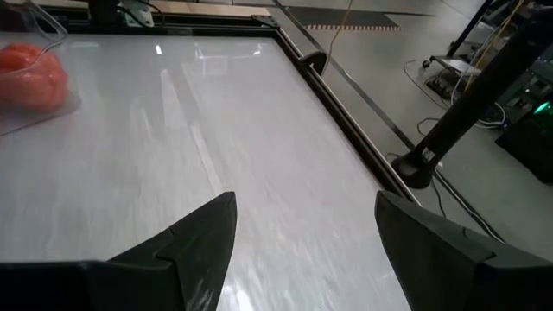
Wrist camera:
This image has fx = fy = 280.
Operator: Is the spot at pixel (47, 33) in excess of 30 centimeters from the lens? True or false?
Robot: True.
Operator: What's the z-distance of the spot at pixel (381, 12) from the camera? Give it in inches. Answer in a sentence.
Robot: Relative to the camera, the spot at pixel (381, 12) sits at a depth of 151.6 inches.
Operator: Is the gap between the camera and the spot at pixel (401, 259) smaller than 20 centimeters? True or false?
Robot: True.
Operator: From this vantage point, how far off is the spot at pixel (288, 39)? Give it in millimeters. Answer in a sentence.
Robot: The spot at pixel (288, 39) sits 688 millimeters from the camera.
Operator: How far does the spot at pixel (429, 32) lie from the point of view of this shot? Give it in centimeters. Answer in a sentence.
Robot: Measured from the camera, the spot at pixel (429, 32) is 375.1 centimeters away.
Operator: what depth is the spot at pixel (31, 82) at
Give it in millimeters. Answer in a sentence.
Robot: The distance between the lens and the spot at pixel (31, 82) is 351 millimeters.
